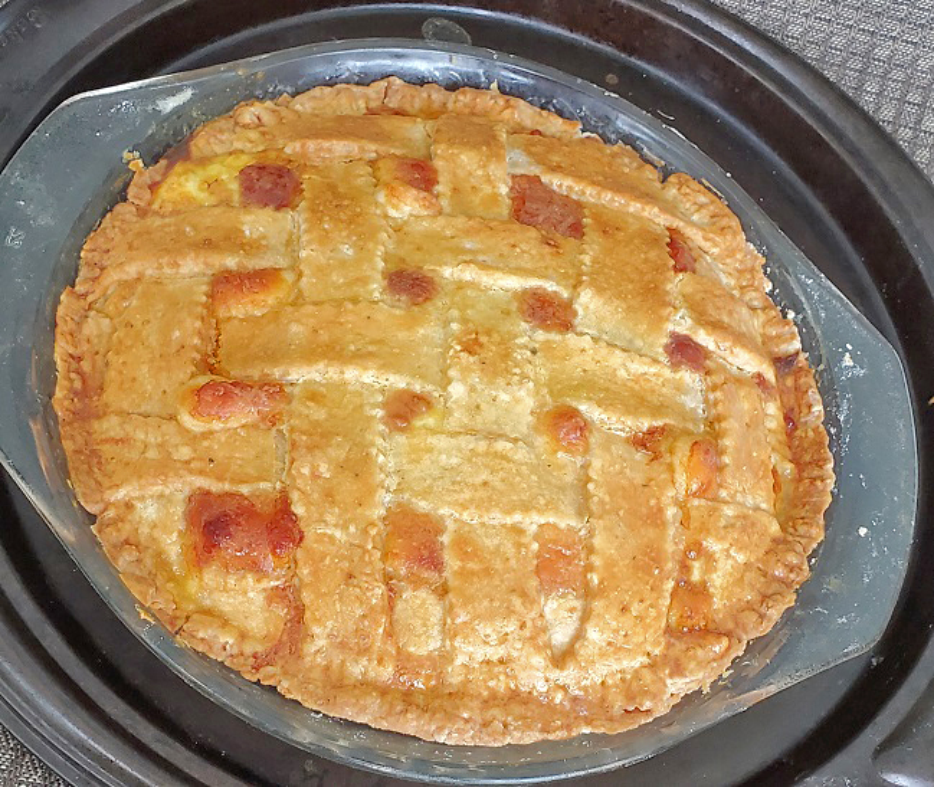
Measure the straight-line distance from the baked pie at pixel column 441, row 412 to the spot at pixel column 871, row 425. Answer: 146 mm.
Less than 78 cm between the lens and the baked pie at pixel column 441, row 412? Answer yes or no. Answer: Yes.
